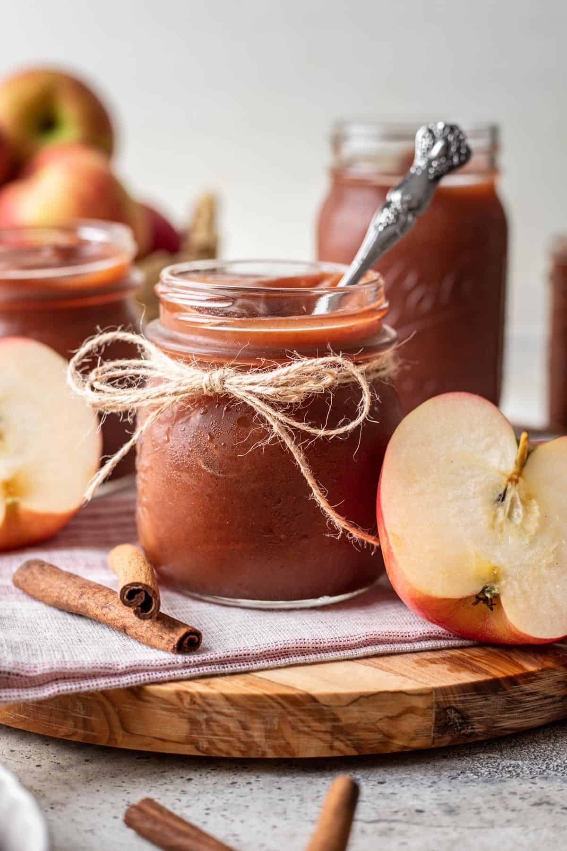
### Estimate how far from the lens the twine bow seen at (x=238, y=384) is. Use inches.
17.5 in, roughly.

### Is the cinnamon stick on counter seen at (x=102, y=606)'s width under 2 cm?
Yes

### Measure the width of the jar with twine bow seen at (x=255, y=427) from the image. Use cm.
It measures about 8.2 cm.

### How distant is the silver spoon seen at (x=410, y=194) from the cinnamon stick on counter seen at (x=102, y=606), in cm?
approx 16.0 cm

